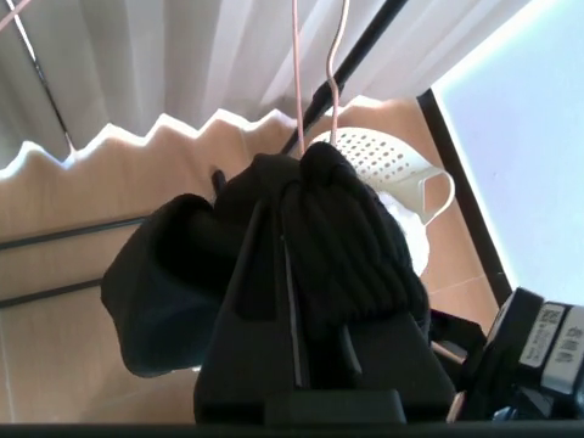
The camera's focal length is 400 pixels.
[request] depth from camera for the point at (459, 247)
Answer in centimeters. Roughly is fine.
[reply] about 164 cm
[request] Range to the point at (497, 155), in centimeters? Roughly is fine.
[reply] about 151 cm
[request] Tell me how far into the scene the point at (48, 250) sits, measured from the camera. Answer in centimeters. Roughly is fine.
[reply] about 114 cm
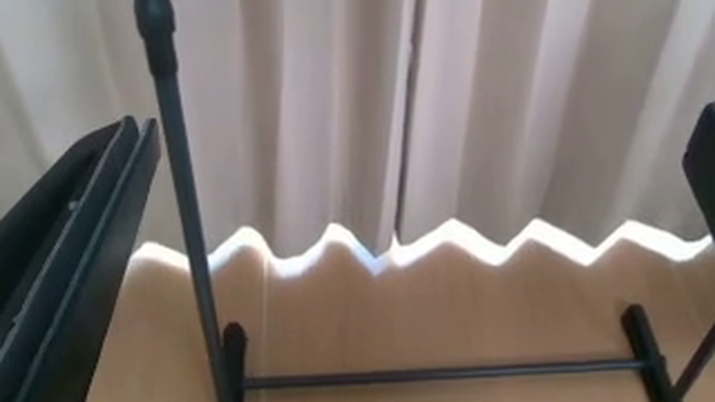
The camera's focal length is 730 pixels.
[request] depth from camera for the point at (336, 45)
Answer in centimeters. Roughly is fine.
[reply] about 114 cm
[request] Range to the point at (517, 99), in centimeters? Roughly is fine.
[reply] about 122 cm
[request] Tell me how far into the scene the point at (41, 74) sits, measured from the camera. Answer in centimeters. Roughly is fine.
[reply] about 112 cm
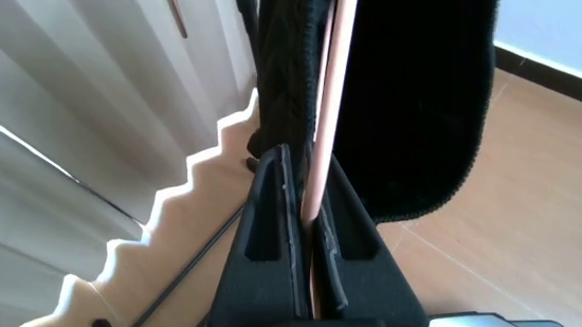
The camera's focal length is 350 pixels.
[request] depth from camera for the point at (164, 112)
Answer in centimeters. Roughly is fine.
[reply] about 113 cm
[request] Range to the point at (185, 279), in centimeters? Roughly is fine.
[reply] about 116 cm
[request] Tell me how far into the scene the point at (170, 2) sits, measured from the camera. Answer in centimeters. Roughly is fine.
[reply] about 94 cm
